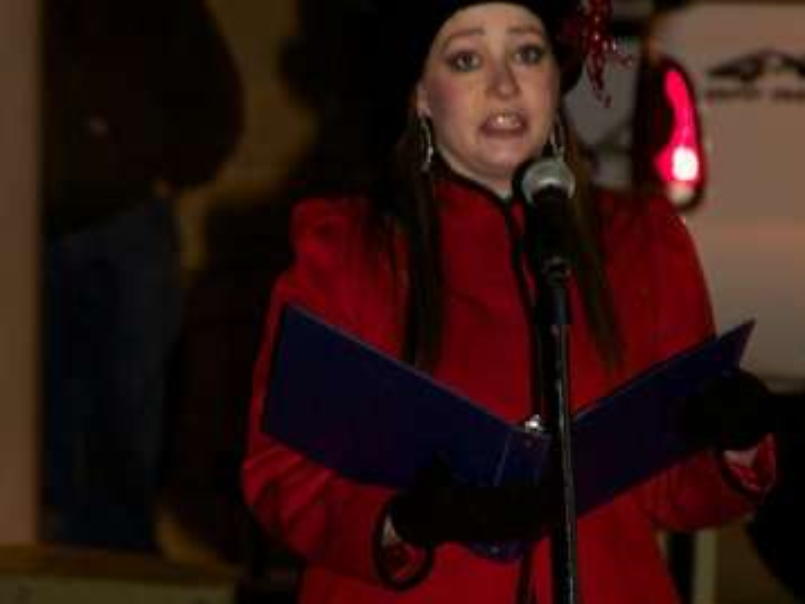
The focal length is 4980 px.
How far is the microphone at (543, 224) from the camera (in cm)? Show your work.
Opposite edges: (547, 156), (547, 276)
Actual span across the view: about 12.7 cm
Span in pixels = 276 - 156 = 120 px
Depth = focal length * actual span / span in pixels = 4980 * 12.7 / 120 = 527.0 cm
